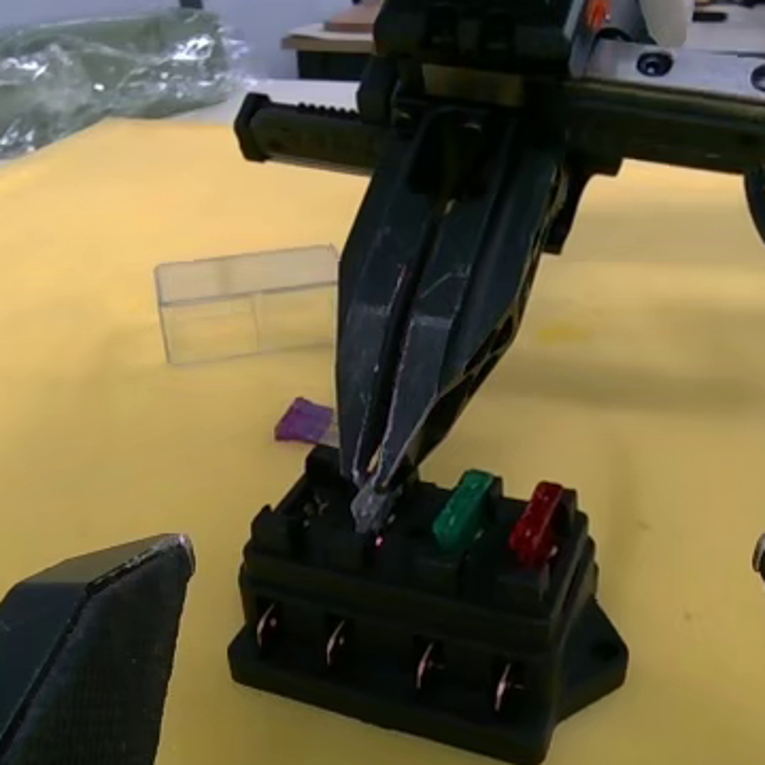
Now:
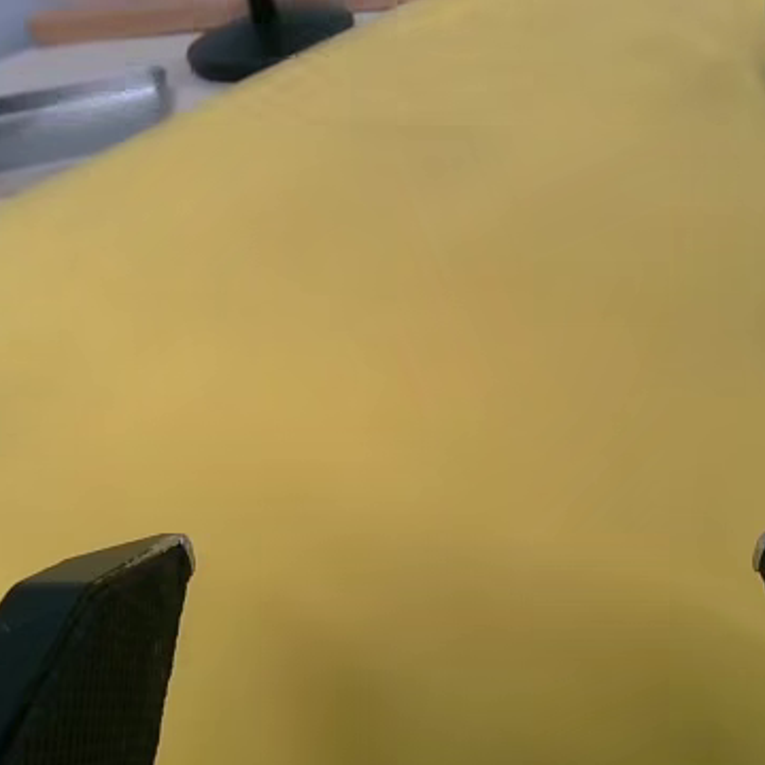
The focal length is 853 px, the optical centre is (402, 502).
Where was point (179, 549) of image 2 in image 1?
on the gripper
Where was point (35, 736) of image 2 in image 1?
on the gripper
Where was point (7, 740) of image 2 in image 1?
on the gripper
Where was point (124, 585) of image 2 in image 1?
on the gripper
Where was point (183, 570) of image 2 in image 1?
on the gripper
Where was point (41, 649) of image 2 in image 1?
on the gripper
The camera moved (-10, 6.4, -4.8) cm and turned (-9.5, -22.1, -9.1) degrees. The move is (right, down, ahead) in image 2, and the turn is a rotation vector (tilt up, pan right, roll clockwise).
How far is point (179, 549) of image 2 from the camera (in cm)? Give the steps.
In image 1: it moves with the camera, so can't triangulate
Estimated depth ≈ 10.0 cm
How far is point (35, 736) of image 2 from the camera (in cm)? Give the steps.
In image 1: it moves with the camera, so can't triangulate
Estimated depth ≈ 6.2 cm
